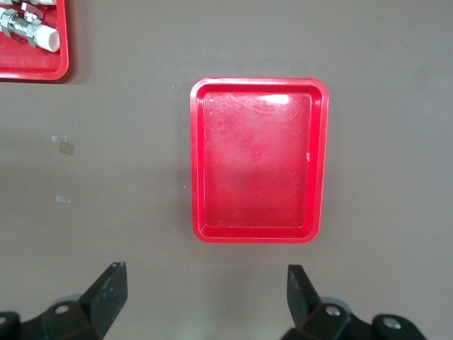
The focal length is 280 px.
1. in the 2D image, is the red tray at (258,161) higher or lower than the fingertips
Higher.
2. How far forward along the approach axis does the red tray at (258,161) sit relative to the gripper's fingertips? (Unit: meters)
0.410 m.
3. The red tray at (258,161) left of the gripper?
Nope.
